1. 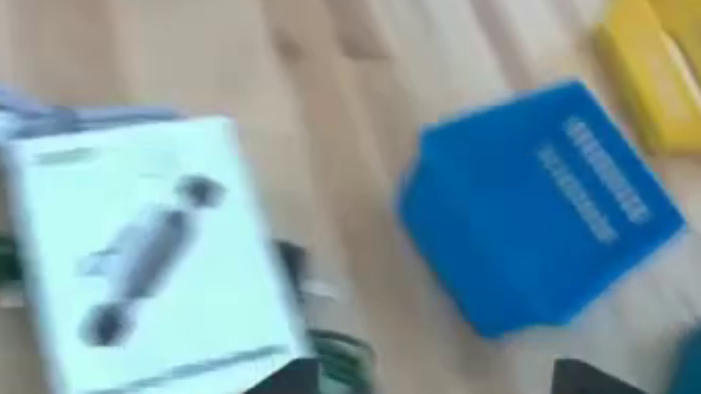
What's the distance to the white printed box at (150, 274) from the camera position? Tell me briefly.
I'd say 0.243 m.
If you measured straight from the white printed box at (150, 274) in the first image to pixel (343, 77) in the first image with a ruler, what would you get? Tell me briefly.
I get 0.209 m.
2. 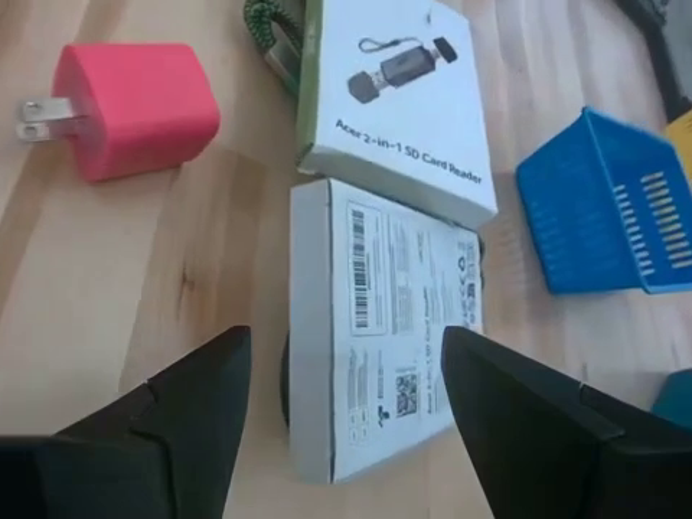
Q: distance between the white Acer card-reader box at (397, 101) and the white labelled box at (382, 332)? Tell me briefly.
approx 0.096 m
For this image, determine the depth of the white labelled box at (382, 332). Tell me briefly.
Its depth is about 0.150 m.
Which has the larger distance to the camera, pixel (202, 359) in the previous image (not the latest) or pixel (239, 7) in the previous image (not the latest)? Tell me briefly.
That would be pixel (239, 7) in the previous image (not the latest).
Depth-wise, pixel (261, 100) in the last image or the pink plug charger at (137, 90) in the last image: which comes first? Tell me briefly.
I'd say the pink plug charger at (137, 90) in the last image.
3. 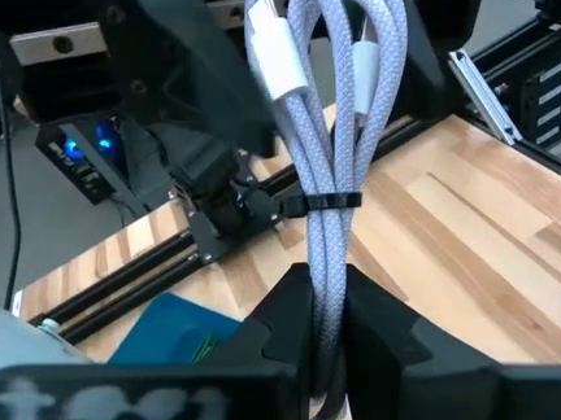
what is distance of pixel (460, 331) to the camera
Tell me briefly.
0.410 m.
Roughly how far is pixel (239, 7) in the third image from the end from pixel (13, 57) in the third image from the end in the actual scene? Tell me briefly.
Straight line: 0.132 m.
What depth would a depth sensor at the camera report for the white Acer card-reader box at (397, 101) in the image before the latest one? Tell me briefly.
I'd say 0.190 m.
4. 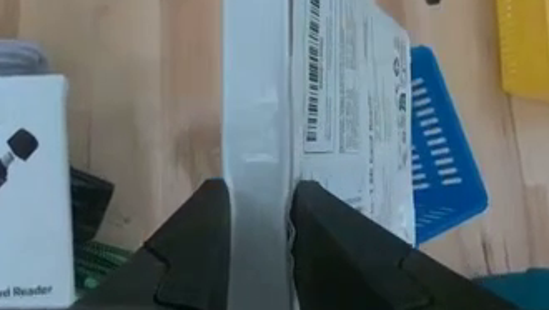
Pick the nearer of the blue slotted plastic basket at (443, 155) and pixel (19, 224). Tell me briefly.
It's pixel (19, 224).
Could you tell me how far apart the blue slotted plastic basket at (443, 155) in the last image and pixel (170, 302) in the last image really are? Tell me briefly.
approx 0.346 m
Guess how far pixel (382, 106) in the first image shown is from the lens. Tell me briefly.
Roughly 0.416 m from the viewpoint.
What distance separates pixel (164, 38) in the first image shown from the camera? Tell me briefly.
0.369 m or so.
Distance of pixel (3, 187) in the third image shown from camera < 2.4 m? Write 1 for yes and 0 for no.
0
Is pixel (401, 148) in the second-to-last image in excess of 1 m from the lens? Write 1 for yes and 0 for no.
0
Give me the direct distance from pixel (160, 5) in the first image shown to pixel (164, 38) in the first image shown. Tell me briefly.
Roughly 0.024 m.
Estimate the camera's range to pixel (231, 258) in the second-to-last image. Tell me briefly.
It's 0.598 m away.
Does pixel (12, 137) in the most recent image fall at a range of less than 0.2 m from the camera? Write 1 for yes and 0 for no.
0
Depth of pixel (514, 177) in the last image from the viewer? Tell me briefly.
Maybe 0.469 m.
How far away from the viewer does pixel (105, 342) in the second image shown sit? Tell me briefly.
Roughly 0.136 m.
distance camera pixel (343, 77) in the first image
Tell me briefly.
About 0.415 m from the camera.
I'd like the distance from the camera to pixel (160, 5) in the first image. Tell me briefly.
0.380 m or so.
